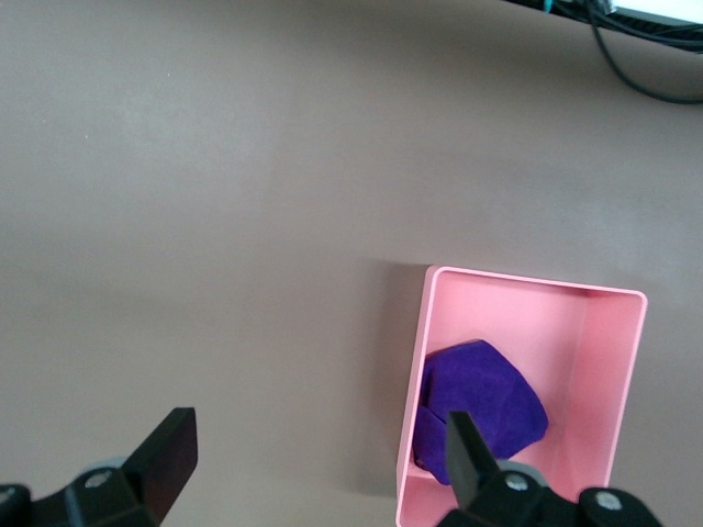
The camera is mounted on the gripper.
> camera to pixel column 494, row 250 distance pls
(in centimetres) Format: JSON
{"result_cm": 56.7}
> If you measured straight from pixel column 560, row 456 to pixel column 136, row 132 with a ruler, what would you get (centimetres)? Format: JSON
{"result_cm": 72.7}
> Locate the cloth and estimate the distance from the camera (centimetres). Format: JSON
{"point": [483, 401], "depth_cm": 55.2}
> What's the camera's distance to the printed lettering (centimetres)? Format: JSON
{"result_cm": null}
